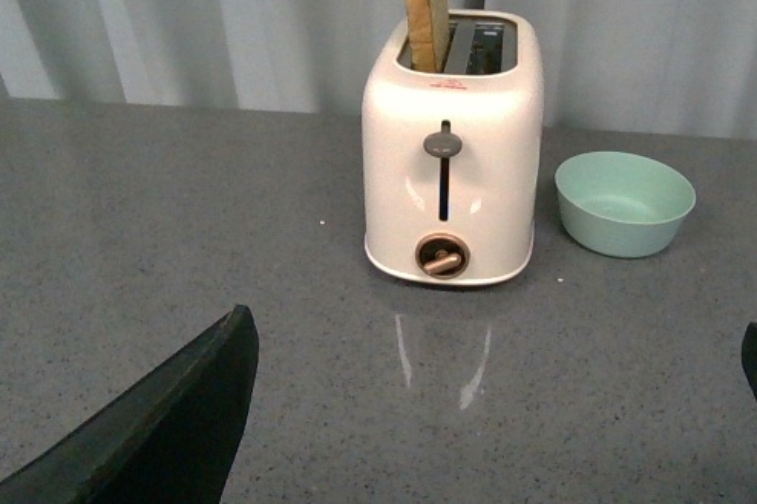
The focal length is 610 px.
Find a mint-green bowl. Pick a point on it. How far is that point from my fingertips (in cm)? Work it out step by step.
Where the fingertips would meet: pixel (494, 332), depth ≈ 10.2 cm
Mint-green bowl: pixel (627, 202), depth ≈ 58.1 cm
Ahead = object depth - fingertip depth = 58.1 - 10.2 = 47.9 cm
Right of the fingertips ≈ 16.9 cm
Down from the fingertips ≈ -2.2 cm
Straight-line distance = √(ahead² + right² + down²) = √(47.9² + 16.9² + (-2.2)²) = 50.8 cm
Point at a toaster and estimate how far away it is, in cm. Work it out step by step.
Pixel: (452, 134)
Opposite edges: (363, 148), (538, 148)
Apparent span = 538 - 363 = 175 px
Real span ≈ 12.0 cm
Distance = focal length · real span / apparent span = 610 · 12.0 / 175 = 41.8 cm
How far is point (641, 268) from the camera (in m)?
0.507
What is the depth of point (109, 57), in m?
0.751
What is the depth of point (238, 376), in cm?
9.3
